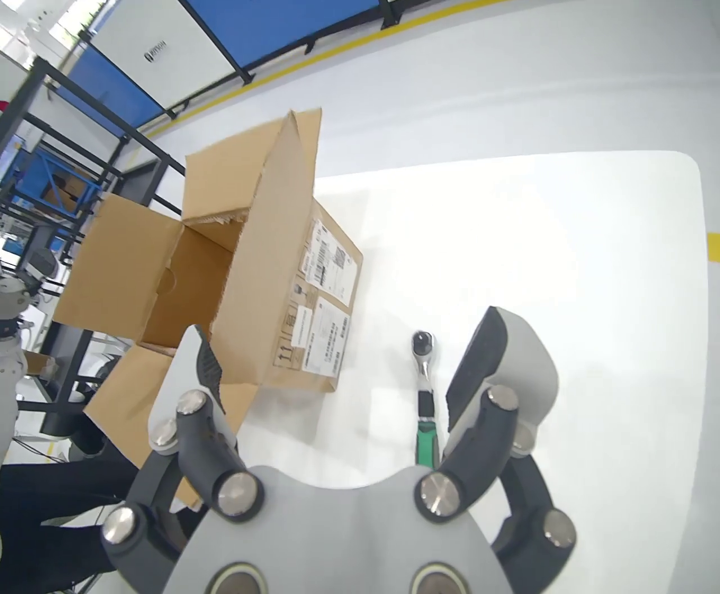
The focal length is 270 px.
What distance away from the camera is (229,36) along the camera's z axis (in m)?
2.218

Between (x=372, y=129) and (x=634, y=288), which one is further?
(x=372, y=129)

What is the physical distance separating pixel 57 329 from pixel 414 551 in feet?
3.821

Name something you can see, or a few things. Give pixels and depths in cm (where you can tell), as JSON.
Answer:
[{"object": "wrench", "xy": [423, 381], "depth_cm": 35.4}, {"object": "box", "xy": [269, 253]}]

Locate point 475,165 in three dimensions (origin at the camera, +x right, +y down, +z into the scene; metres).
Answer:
(0.197, -0.207, 0.430)

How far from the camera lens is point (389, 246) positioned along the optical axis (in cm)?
45.5

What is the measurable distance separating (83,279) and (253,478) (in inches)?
20.82

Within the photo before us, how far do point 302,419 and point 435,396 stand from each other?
21.4 cm

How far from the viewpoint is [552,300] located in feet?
1.061

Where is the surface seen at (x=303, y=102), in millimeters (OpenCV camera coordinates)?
(-384, -1442, 1989)

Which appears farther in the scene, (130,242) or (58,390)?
(58,390)

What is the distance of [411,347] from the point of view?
383mm

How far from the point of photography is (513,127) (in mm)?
1160

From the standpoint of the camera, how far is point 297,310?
31.7 centimetres

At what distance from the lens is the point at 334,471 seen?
38.2 centimetres

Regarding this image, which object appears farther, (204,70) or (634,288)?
(204,70)

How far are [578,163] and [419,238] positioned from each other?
0.243 metres

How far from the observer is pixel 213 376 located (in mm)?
100
